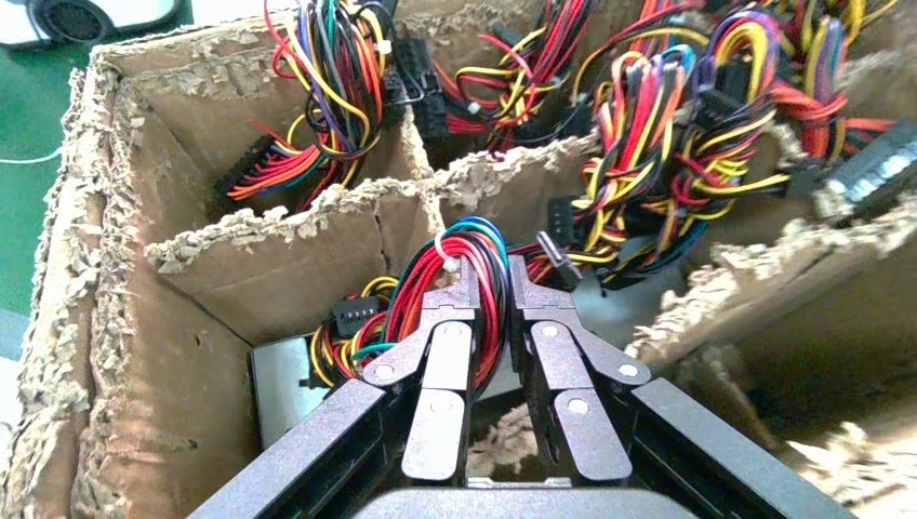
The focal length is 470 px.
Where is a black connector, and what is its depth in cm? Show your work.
Position in the image: (256, 154)
Endpoints: (219, 191), (273, 137)
Size in the image = sqrt((273 - 219)^2 + (191 - 137)^2) = 76 px
Real size ≈ 3.8 cm
Depth = focal length * real size / size in the image = 470 * 3.8 / 76 = 23.5 cm
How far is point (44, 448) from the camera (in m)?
0.126
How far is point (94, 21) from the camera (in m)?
1.365
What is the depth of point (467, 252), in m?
0.146
